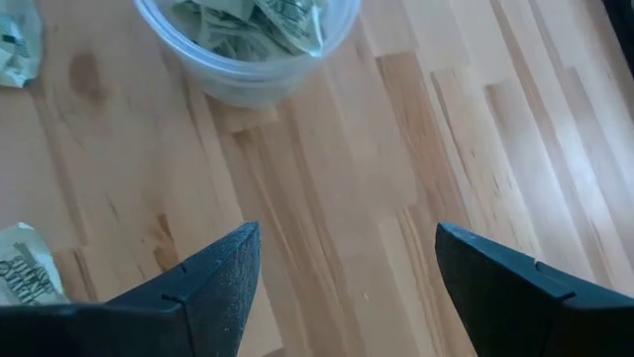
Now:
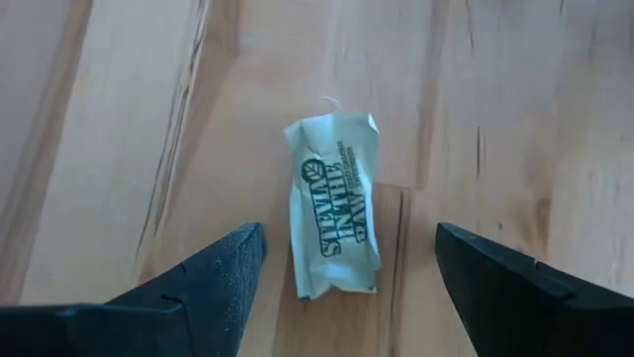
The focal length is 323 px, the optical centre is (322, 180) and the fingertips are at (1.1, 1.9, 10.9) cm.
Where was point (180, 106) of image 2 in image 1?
out of view
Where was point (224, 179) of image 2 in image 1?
out of view
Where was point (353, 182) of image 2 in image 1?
[32, 262]
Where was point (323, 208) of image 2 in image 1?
[17, 286]
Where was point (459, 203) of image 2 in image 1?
[112, 239]
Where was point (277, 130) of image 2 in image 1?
out of view
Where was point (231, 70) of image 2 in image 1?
out of view
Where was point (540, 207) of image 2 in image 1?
[161, 220]
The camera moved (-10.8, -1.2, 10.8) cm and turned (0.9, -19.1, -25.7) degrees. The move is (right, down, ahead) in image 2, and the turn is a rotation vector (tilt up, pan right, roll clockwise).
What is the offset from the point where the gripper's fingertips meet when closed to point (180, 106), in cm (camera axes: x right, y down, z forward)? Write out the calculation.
In image 1: out of view, so can't triangulate
Depth by eye ≈ 11.7 cm
Right of the camera = (x − centre x) × depth ÷ focal length = (180 − 322) × 11.7 ÷ 323 = -5.1 cm
Down from the camera = (y − centre y) × depth ÷ focal length = (106 − 180) × 11.7 ÷ 323 = -2.7 cm
Offset = (right, down, depth) − fingertips = (-5.1, -2.7, 11.7) − (1.1, 1.9, 10.9) = (-6.2, -4.6, 0.8) cm
Between the fingers? no
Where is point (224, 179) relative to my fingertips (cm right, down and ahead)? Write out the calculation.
In image 1: out of view, so can't triangulate
Depth by eye ≈ 11.4 cm
Right of the camera = (x − centre x) × depth ÷ focal length = (224 − 322) × 11.4 ÷ 323 = -3.5 cm
Down from the camera = (y − centre y) × depth ÷ focal length = (179 − 180) × 11.4 ÷ 323 = 0.0 cm
Offset = (right, down, depth) − fingertips = (-3.5, 0.0, 11.4) − (1.1, 1.9, 10.9) = (-4.6, -1.9, 0.5) cm
Between the fingers? maybe
